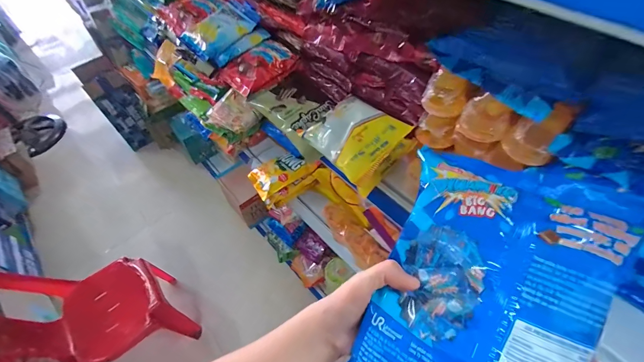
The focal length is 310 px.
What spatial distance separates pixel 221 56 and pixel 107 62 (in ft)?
4.33

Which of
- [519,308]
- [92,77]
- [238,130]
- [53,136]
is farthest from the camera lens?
[53,136]

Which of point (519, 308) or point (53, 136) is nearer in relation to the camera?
point (519, 308)

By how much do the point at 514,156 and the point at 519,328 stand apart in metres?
0.25

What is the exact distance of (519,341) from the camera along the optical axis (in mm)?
209

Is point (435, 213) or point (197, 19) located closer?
point (435, 213)

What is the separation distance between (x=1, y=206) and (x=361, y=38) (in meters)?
1.73

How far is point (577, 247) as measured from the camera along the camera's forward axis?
0.21 metres

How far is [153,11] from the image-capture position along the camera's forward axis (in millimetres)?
861

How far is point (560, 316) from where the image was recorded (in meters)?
0.20

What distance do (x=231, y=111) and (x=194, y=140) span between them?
676mm

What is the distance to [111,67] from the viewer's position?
1612 mm

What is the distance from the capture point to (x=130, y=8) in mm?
1422

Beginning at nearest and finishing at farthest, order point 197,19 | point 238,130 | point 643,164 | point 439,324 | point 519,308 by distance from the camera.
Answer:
point 519,308
point 439,324
point 643,164
point 197,19
point 238,130

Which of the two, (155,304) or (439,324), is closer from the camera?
(439,324)

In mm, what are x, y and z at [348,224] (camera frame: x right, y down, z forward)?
(71, 115, 818)

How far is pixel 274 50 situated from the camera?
2.248 ft

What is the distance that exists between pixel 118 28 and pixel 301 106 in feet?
5.15

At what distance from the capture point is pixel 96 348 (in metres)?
1.01

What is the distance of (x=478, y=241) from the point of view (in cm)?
22.6

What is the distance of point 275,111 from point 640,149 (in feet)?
1.74

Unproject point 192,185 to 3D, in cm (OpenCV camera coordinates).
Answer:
(-84.1, 3.2, 200.8)

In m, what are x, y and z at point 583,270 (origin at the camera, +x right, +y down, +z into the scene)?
(0.176, 0.060, 0.208)
